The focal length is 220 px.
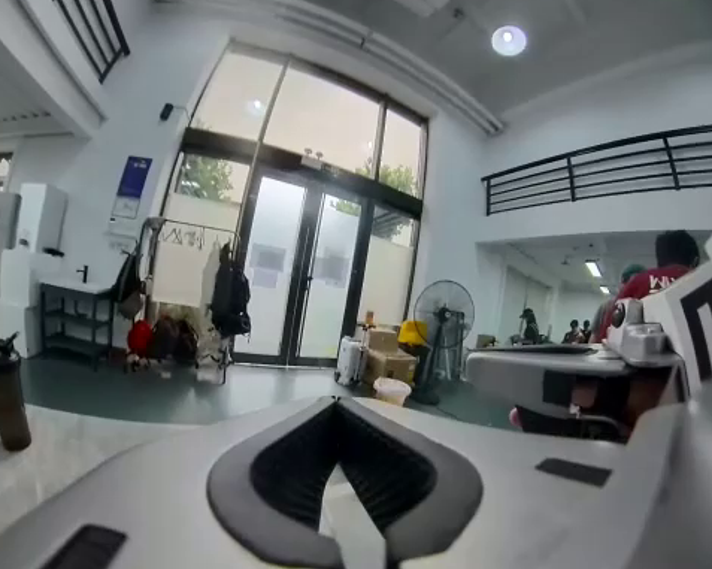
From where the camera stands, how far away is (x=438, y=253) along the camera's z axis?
334.4 centimetres

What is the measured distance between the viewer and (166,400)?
1.292 m

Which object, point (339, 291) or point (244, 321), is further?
point (339, 291)

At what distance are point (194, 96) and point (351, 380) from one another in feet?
12.564

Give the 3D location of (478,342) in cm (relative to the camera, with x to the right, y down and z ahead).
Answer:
(228.2, 106.7, 390.1)

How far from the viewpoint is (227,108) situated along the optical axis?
7.087ft

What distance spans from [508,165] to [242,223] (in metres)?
4.511

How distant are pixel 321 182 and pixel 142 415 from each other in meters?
3.019

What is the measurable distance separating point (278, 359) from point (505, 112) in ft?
19.648

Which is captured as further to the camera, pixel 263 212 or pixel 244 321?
pixel 263 212

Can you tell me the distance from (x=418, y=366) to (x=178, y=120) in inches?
165.51

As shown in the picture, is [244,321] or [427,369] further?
[427,369]

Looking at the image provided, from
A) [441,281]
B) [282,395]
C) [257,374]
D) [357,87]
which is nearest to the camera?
[282,395]

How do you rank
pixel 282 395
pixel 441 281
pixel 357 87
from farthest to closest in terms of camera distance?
pixel 357 87
pixel 441 281
pixel 282 395

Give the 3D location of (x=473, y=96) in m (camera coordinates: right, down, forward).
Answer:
(2.415, -3.722, 3.515)

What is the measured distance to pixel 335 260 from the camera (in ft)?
9.629

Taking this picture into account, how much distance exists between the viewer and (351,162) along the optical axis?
9.780 feet

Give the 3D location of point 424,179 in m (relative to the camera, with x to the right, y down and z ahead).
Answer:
(1.157, -1.731, 3.525)

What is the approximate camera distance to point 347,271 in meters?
3.014

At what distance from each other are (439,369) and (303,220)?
2.834 meters

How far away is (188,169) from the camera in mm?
2049

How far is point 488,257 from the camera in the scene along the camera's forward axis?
3972mm

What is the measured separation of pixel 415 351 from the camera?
3.011 meters
